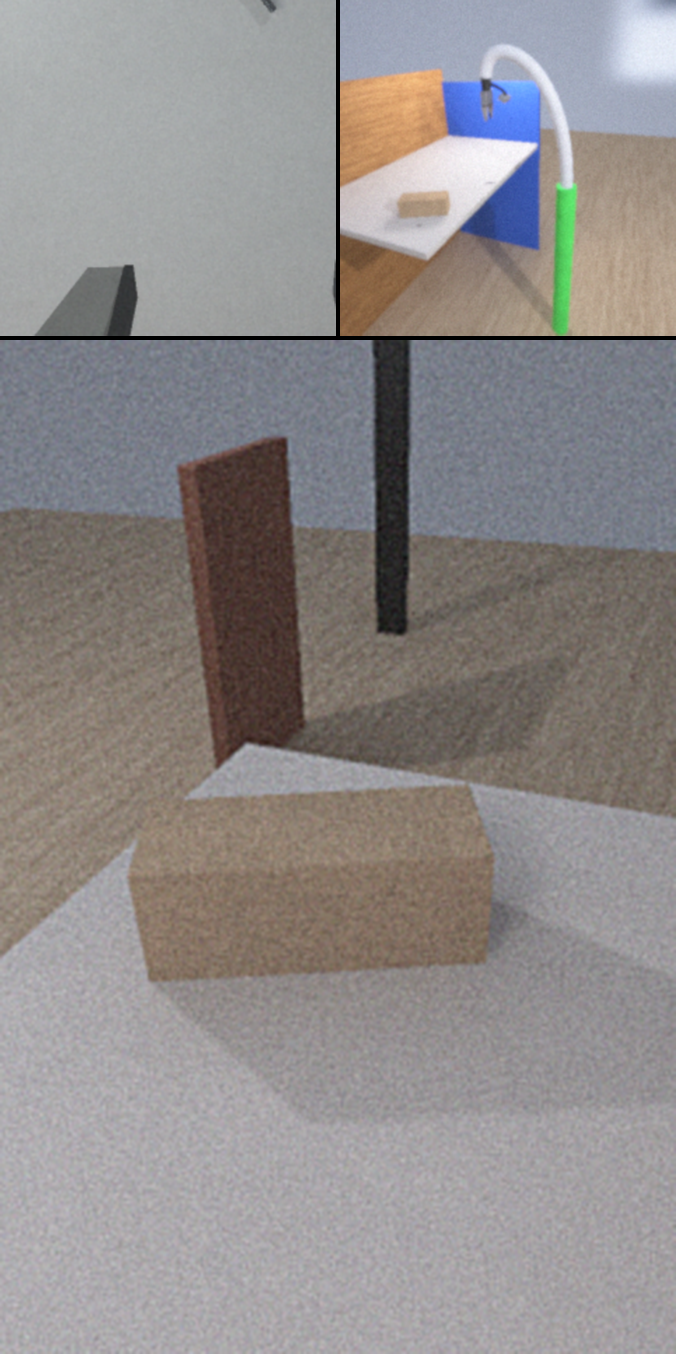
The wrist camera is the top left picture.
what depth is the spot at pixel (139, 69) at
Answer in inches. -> Around 16.6 inches.
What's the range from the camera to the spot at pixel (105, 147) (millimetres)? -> Around 458 millimetres.
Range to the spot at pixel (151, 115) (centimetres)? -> Around 43.9 centimetres.
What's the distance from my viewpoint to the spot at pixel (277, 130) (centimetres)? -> Around 43.2 centimetres.
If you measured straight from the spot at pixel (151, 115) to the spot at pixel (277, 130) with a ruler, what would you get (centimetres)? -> Around 9.9 centimetres.
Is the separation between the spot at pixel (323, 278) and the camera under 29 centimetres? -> No.
